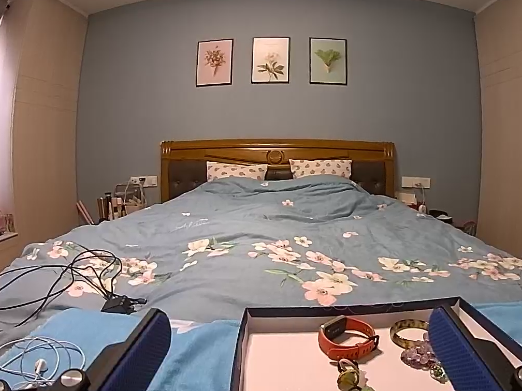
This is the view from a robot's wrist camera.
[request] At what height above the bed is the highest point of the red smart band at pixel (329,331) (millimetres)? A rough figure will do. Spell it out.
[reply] Twenty-three millimetres
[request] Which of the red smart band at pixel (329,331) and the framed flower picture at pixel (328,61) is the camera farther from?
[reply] The framed flower picture
